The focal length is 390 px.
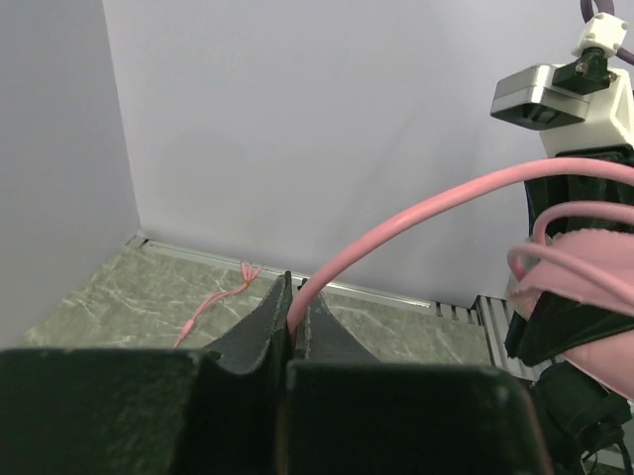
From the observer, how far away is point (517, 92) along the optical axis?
0.230 metres

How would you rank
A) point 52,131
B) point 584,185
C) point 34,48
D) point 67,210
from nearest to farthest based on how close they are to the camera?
point 584,185, point 34,48, point 52,131, point 67,210

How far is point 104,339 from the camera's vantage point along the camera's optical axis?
577mm

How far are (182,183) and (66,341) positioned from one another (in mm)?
335

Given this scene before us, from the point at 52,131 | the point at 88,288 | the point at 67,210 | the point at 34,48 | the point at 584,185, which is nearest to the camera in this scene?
the point at 584,185

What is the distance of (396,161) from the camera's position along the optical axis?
64.3cm

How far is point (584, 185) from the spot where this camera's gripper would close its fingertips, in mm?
175

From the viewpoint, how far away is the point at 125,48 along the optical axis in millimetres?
625

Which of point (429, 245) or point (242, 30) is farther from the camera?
point (429, 245)

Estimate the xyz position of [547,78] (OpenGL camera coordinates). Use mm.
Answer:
(131, 91, -217)

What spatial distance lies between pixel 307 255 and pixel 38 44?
532 mm

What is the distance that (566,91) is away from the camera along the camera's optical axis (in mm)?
218

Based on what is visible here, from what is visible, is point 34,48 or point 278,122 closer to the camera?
point 34,48

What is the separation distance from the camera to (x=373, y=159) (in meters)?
0.649

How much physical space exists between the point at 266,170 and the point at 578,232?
55.0cm

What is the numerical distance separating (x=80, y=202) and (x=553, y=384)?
732 millimetres

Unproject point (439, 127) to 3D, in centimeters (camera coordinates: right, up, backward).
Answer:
(19.2, 17.6, -60.1)

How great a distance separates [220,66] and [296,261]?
38.6 cm

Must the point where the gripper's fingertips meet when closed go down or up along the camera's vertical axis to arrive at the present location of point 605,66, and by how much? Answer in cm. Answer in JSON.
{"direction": "up", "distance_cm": 11.1}

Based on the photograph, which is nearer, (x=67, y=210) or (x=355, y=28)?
(x=355, y=28)

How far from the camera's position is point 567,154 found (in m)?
0.242

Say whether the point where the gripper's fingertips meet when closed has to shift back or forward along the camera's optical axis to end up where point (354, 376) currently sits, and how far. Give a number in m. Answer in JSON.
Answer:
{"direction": "back", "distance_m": 0.115}

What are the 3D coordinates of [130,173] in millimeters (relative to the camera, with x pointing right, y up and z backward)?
(-361, 129, -750)

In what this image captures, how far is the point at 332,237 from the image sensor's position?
0.750 metres

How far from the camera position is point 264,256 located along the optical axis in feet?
2.642

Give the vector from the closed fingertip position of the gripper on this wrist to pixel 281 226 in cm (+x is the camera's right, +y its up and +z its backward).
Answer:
(-6.0, 4.5, -60.7)

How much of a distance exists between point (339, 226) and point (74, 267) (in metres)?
0.465
